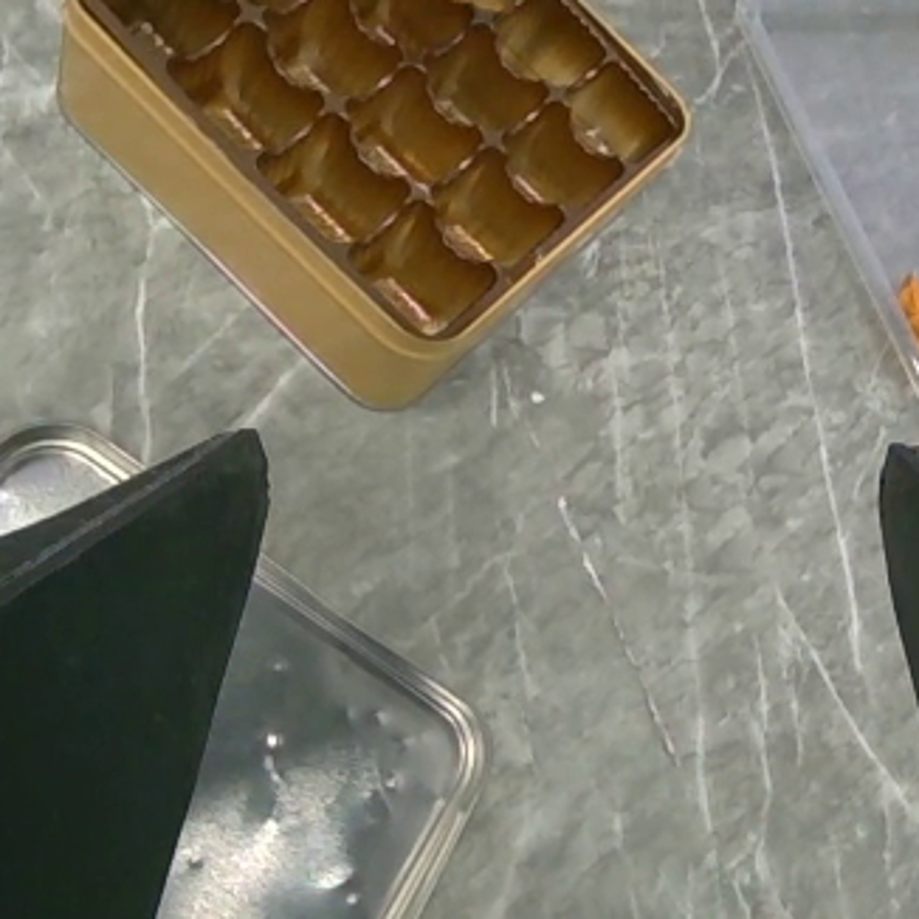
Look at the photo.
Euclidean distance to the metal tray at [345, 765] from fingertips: 24.6 cm
